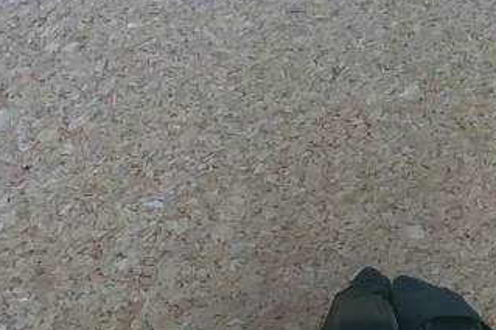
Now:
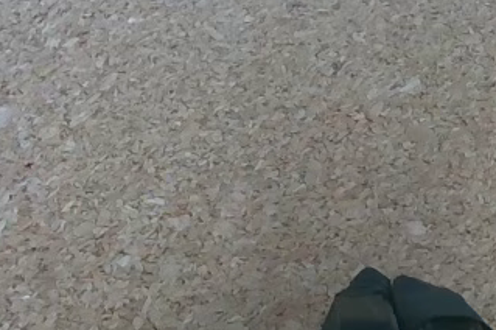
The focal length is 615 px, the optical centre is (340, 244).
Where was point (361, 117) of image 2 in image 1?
[360, 122]
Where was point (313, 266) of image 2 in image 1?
[312, 270]
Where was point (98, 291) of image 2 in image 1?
[96, 294]
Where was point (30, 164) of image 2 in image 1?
[28, 166]
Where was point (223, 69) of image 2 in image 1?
[222, 73]
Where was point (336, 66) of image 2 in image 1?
[335, 71]
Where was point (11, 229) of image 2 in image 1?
[9, 231]
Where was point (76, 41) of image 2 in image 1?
[76, 45]
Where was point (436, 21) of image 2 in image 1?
[434, 27]
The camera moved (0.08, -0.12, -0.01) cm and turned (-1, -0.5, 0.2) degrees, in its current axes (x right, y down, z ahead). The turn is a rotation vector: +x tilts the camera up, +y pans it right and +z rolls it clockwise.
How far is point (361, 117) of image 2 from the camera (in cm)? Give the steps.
Same point in image 1: (360, 122)
Lens distortion: small
With the camera's turn undone = (360, 122) rotated by (1, 0.5, -0.2) degrees = (365, 111)
Parallax in y = 111 - 117 = -6 px, too small to triangulate
Depth by eye: about 12.4 cm
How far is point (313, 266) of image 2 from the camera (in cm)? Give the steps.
Same point in image 1: (312, 270)
Lens distortion: small
With the camera's turn undone = (312, 270) rotated by (1, 0.5, -0.2) degrees = (317, 259)
Parallax in y = 259 - 266 = -7 px, too small to triangulate
Depth by eye: about 10.7 cm
